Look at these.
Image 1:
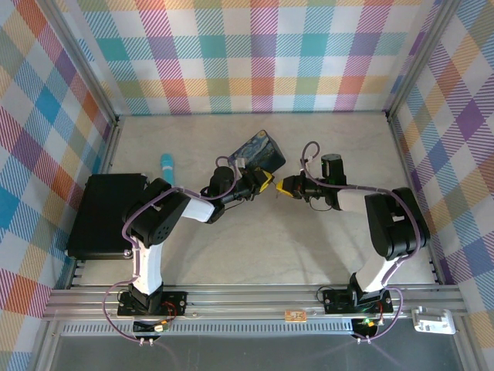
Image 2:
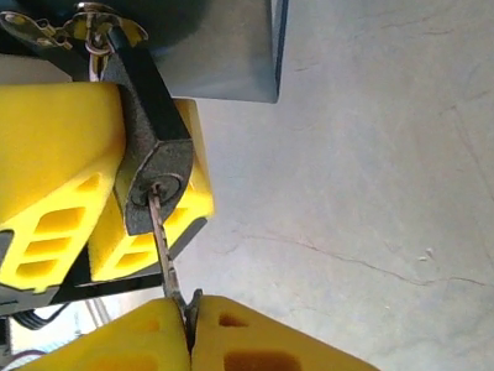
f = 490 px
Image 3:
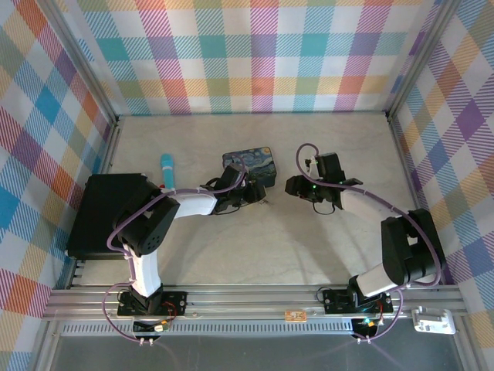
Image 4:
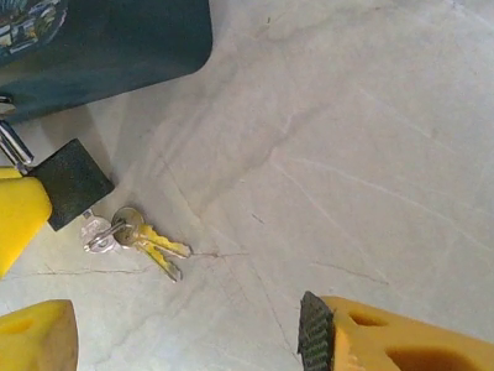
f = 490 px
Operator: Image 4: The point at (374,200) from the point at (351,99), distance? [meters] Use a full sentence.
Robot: Measured point to point, the point at (374,200) and the point at (351,99) are 0.033 m apart.
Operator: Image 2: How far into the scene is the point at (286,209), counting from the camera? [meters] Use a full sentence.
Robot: The estimated depth of the point at (286,209) from the camera is 0.242 m.
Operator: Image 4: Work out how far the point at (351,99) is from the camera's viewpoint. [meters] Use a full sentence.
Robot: Relative to the camera, the point at (351,99) sits at a depth of 0.160 m.
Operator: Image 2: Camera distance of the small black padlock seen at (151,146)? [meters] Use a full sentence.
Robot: The camera's distance to the small black padlock seen at (151,146) comes out to 0.093 m.
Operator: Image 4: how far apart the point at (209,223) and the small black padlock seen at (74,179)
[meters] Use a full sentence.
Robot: As the crow flies, the point at (209,223) to the small black padlock seen at (74,179) is 0.061 m.
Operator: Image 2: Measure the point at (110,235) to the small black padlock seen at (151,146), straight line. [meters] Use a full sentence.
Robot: As the crow flies, the point at (110,235) to the small black padlock seen at (151,146) is 0.037 m.
